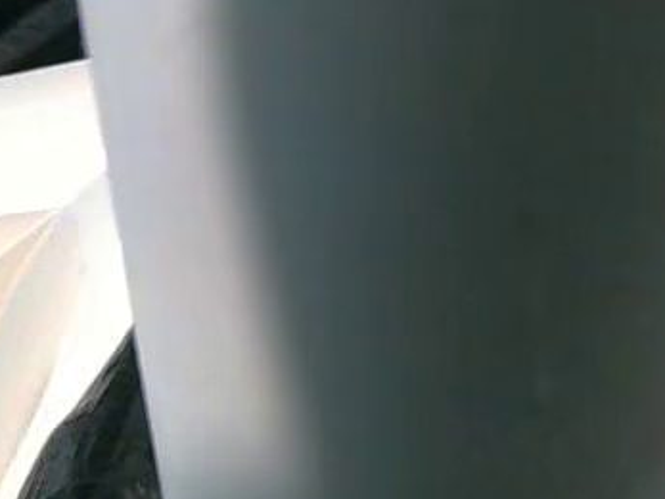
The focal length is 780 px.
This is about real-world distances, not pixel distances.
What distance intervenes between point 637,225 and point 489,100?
0.013 metres

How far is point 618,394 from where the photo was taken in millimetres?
55

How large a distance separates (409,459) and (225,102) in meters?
0.028

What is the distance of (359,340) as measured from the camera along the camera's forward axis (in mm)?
53

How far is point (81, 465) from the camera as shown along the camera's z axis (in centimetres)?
6.6

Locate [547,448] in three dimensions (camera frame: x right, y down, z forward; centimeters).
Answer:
(1.5, 1.4, 5.6)

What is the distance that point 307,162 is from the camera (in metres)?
0.048

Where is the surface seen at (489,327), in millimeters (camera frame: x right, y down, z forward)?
(10, 5, 51)

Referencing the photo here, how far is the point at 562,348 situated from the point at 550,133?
1.5 cm

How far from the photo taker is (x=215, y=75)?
48 mm

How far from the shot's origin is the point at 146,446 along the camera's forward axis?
0.224ft

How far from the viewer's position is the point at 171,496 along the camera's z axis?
6.6 cm

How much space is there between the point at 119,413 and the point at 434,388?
0.032 m

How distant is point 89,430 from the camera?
0.229ft

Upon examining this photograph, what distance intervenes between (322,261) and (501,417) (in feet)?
0.055

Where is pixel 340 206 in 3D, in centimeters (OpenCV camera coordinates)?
(0.0, -0.3, 4.9)

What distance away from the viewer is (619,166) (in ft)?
0.152
